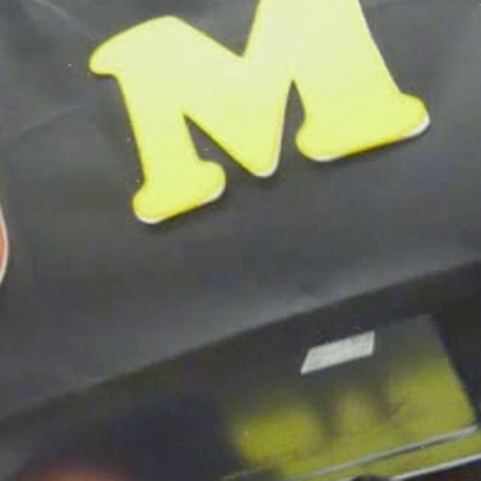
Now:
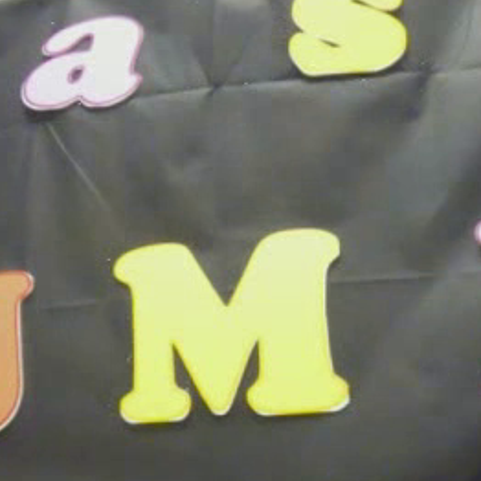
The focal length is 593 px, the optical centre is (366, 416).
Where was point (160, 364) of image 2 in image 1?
[174, 142]
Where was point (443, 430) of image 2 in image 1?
out of view
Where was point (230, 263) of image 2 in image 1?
[234, 18]
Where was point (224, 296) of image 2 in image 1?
[237, 49]
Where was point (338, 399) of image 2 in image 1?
[415, 120]
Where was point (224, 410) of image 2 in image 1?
[271, 168]
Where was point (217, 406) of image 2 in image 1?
[260, 166]
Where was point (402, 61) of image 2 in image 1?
out of view
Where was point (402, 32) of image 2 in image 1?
out of view
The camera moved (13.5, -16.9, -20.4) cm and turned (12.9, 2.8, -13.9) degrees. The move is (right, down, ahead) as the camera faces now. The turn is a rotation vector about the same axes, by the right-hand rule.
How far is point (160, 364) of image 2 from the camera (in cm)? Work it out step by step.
Match in image 1: (174, 142)
Lens distortion: too large to triangulate
Depth ≈ 84.6 cm
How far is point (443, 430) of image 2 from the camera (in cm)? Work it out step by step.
Match in image 1: out of view, so can't triangulate
Depth ≈ 82.3 cm
